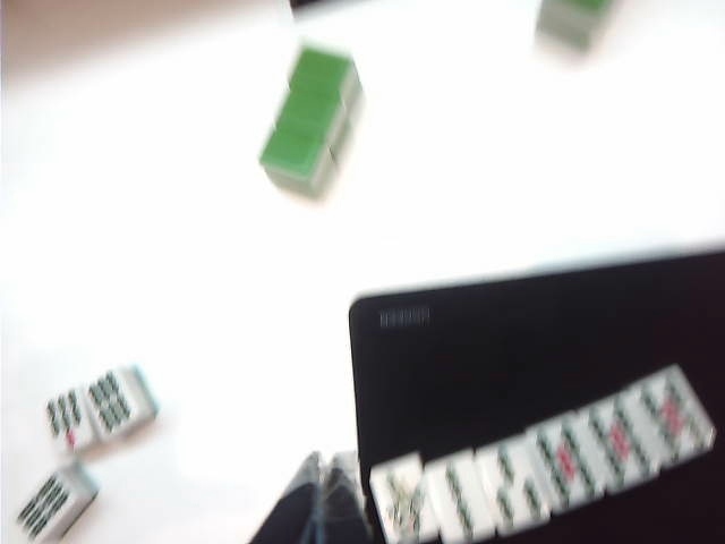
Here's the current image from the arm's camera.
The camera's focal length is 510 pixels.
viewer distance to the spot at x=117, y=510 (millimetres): 375
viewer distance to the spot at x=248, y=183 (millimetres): 424
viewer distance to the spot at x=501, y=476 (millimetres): 312
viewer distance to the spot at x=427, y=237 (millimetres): 384
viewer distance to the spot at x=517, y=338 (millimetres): 351
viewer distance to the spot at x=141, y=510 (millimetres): 371
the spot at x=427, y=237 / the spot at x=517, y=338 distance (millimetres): 97
